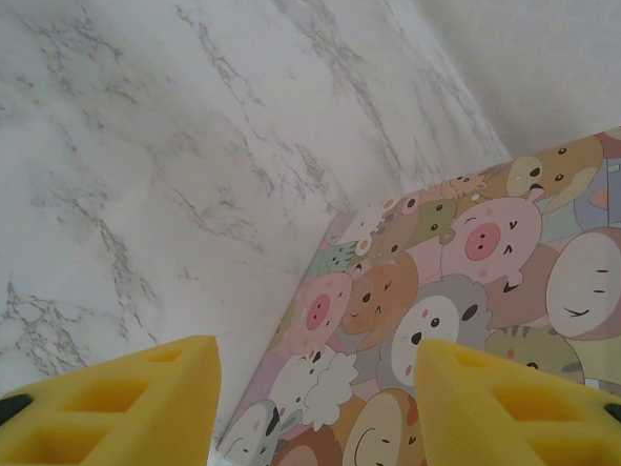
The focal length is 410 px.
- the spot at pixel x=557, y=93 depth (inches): 23
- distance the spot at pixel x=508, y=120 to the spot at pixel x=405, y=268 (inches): 20
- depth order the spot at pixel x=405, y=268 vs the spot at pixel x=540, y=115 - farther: spot at pixel x=540, y=115
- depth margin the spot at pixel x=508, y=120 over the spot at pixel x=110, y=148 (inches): 15
